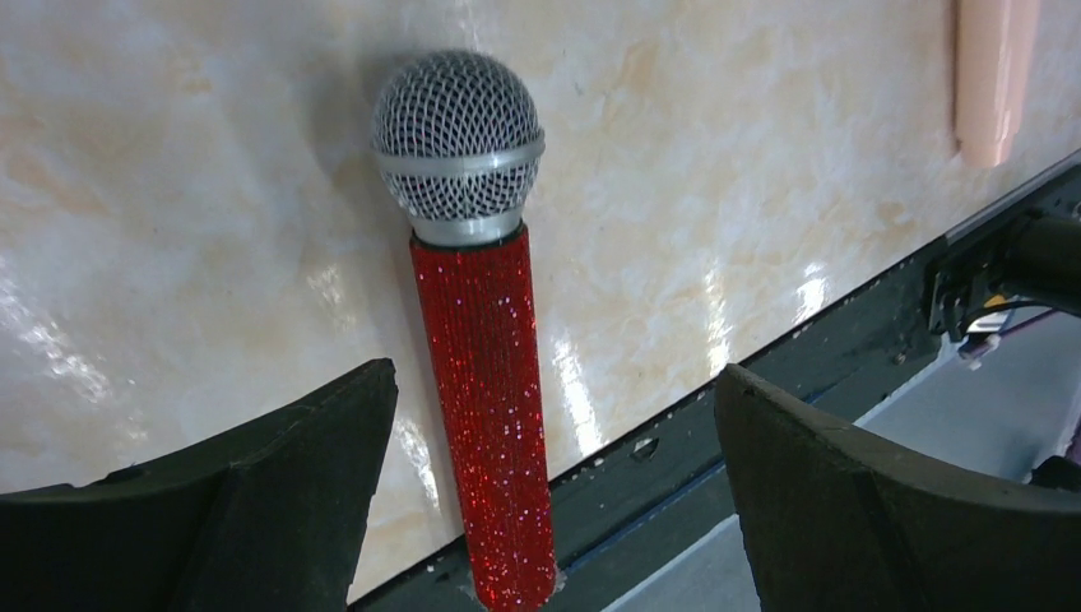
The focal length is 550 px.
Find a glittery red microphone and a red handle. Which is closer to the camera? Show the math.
Glittery red microphone: at (455, 126), depth ≈ 14.3 cm
Red handle: at (474, 281), depth ≈ 17.1 cm
Depths: 14.3 < 17.1
Closer to the camera: glittery red microphone
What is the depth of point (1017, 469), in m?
0.686
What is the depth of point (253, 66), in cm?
15.5
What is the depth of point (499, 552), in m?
0.230
